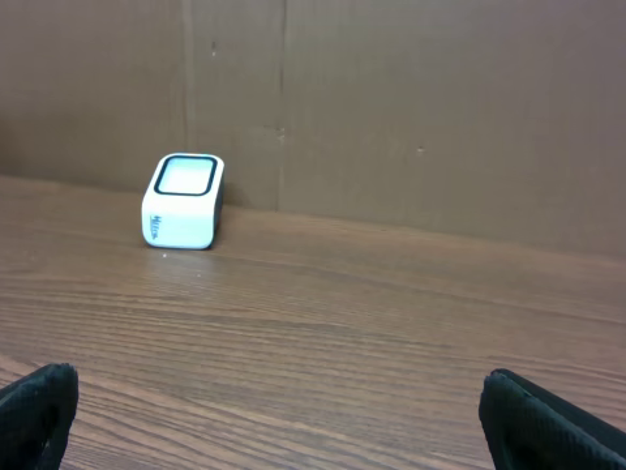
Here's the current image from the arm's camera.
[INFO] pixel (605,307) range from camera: 47.9 cm
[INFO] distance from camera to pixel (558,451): 7.3 cm
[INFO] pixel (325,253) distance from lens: 54.4 cm
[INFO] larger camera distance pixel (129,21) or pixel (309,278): Pixel (129,21)
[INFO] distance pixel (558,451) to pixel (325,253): 47.2 cm
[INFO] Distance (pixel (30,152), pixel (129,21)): 31.4 cm
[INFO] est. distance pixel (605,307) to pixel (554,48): 29.8 cm
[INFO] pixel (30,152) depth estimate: 71.0 cm
